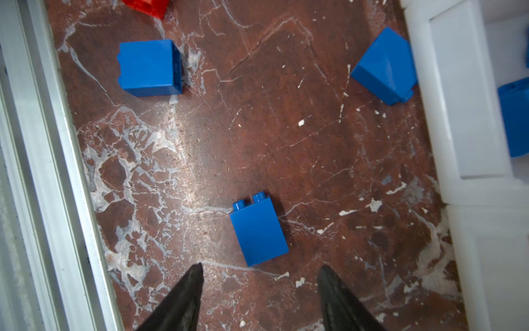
Fingertips to the blue lego: how far?
A. 8 centimeters B. 16 centimeters C. 4 centimeters
-> C.
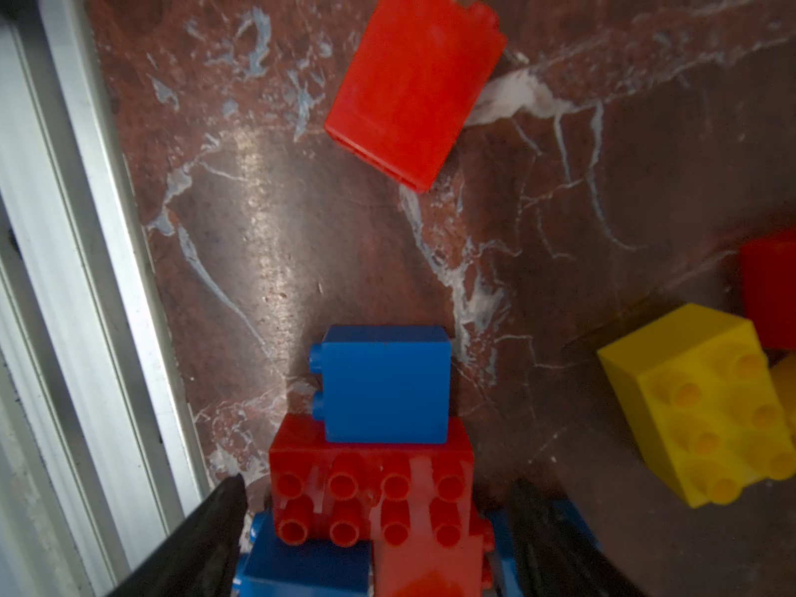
Fingertips to the yellow brick at pixel (702, 408): how far?
A. 2 centimeters B. 5 centimeters C. 10 centimeters
-> C.
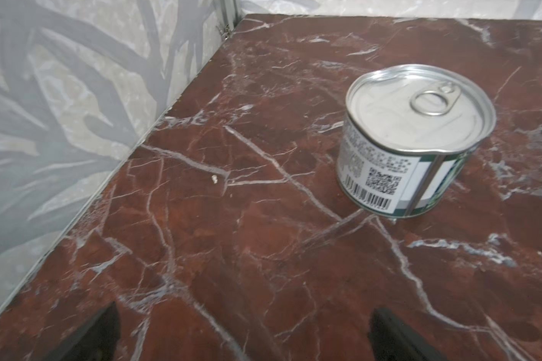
Fingertips to the sealed tin can: how far?
A. 13 centimeters B. 8 centimeters
-> A.
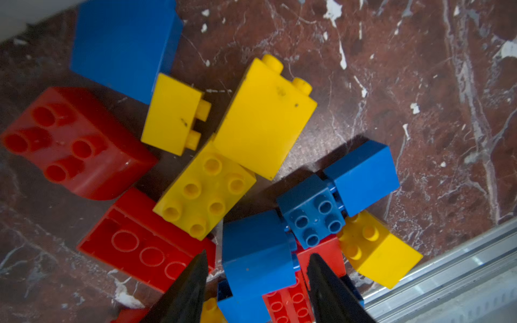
Fingertips to the blue brick at pixel (257, 245): how far? No need to be exact.
-> 1 centimeter
